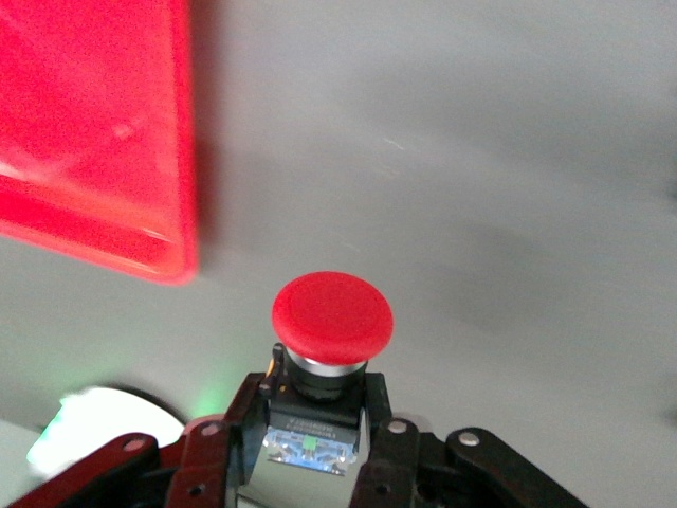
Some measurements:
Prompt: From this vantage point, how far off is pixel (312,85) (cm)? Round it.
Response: 24 cm

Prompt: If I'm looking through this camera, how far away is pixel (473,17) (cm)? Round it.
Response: 20 cm

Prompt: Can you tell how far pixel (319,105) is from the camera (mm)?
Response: 245 mm

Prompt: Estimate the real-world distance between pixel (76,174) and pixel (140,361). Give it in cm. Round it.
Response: 24 cm

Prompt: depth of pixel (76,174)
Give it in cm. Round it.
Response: 31 cm

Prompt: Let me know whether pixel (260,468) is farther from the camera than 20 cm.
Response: yes

